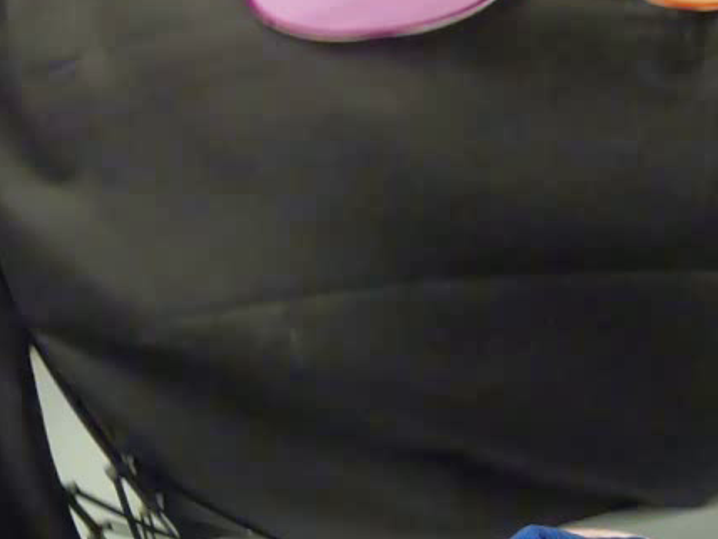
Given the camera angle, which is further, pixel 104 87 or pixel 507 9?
pixel 104 87

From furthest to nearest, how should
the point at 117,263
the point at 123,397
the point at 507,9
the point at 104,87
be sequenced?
the point at 123,397
the point at 117,263
the point at 104,87
the point at 507,9

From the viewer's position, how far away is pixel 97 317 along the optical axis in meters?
0.587

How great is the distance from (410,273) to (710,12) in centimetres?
41.5

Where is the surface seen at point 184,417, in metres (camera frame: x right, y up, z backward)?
(-0.241, -0.207, -0.666)

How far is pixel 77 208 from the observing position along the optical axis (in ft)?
1.731

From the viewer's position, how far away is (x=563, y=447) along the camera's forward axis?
24.00 inches

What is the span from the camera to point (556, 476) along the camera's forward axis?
631 mm

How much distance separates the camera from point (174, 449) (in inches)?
27.78

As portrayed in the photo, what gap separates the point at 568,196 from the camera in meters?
0.475

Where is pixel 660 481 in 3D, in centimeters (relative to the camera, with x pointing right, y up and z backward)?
(42.6, -33.9, -62.0)

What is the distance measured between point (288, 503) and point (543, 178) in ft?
2.052

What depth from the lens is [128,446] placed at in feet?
2.453

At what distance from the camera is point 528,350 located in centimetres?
55.4

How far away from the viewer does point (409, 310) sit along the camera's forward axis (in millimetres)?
551

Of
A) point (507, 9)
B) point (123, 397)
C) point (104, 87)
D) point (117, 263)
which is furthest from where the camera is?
point (123, 397)

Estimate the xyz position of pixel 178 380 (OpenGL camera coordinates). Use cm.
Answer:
(-23.0, -14.2, -62.9)

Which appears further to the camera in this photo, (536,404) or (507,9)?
(536,404)

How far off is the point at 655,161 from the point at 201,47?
442 millimetres

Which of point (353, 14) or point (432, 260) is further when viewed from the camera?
point (432, 260)

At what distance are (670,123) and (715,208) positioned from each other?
11.5 centimetres

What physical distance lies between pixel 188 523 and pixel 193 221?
68.3 centimetres

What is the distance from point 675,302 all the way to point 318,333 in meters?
0.389
